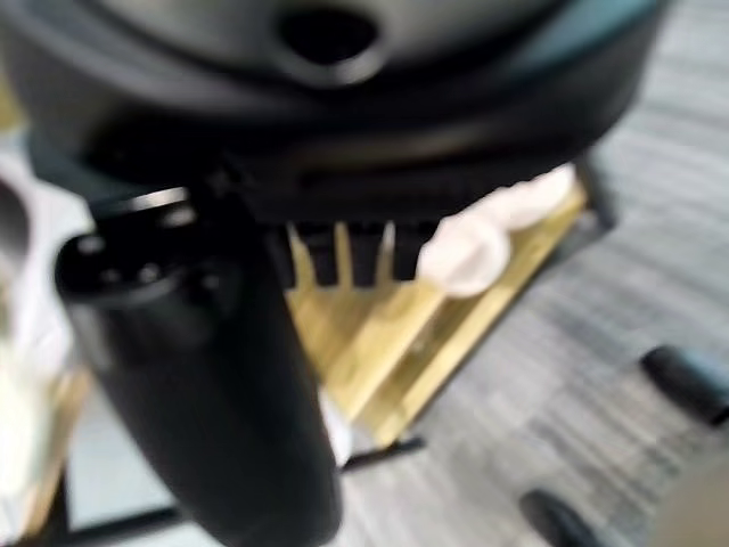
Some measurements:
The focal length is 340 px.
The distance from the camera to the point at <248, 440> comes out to 2.6 inches.
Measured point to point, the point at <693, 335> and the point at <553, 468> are 12.1 inches apart.
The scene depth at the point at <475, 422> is 27.2 inches.
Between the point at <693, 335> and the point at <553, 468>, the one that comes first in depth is the point at <693, 335>.
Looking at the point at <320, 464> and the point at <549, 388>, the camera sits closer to the point at <320, 464>.
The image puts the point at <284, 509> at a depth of 3.0 inches.
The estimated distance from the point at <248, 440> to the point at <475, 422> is 28.2 inches.
